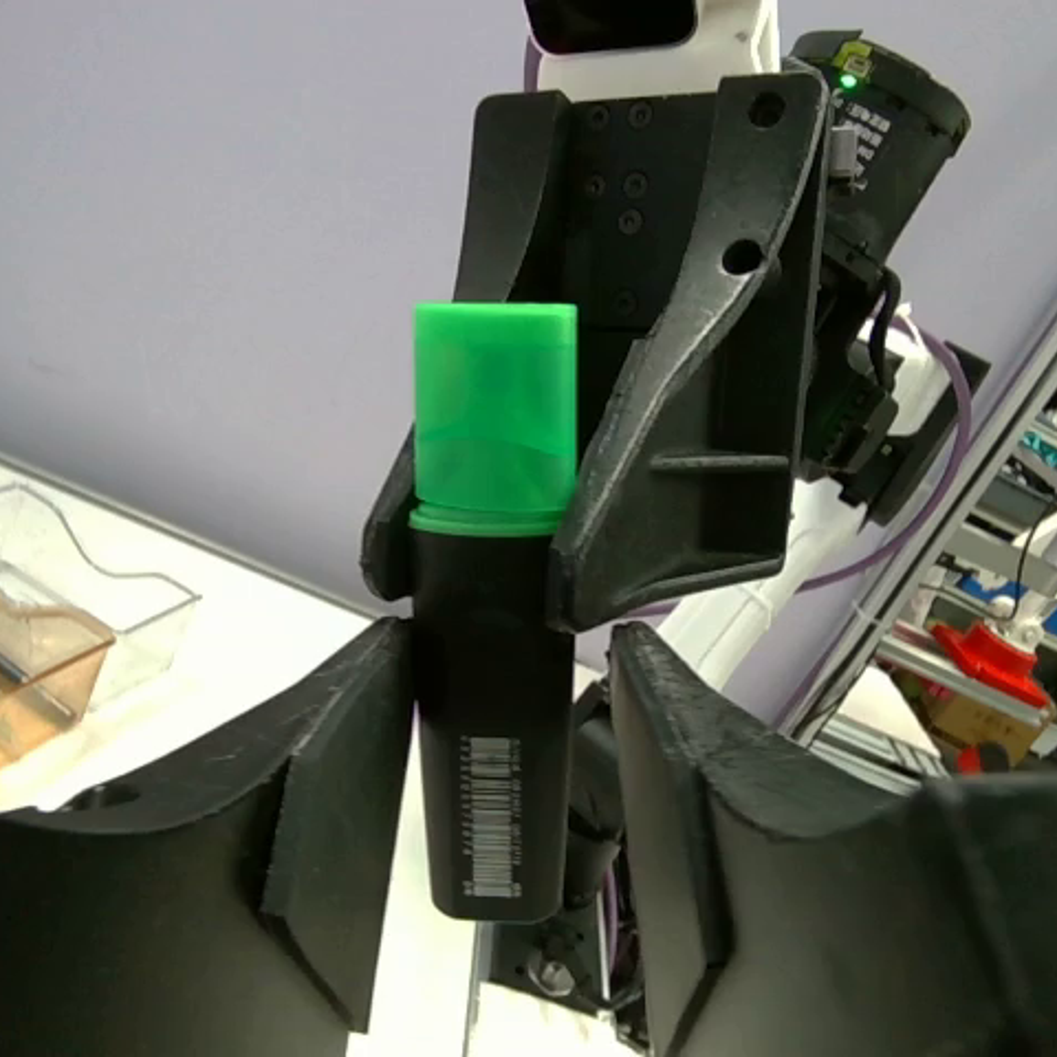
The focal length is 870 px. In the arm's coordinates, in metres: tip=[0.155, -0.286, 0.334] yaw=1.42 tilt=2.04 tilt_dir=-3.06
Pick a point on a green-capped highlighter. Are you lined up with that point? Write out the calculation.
Green-capped highlighter: at (498, 364)
Going straight down, the gripper lands at: (512, 634)
Gap right in the image ≈ -0.020 m
Gap up in the image ≈ -0.006 m, ignoring height (the point only appears above the landing spot because of the viewpoint)
Image right, in the arm's axes = (cos(yaw), sin(yaw)) = (cos(1.42), sin(1.42)) = (0.150, 0.989)
Image up, in the arm's axes = (-sin(yaw), cos(yaw)) = (-0.989, 0.150)
Move = gap right * image right + gap up * image up = -0.020 * (0.150, 0.989) + (-0.006) * (-0.989, 0.150) = (0.003, -0.021) m
Goal = tip + move = (0.155, -0.286) + (0.003, -0.021) = (0.158, -0.307) m
Distance to move = sqrt(0.003^2 + (-0.021)^2) = 0.021 m
Lined up (within 0.02 m)? 0.021 >= 0.02, so no
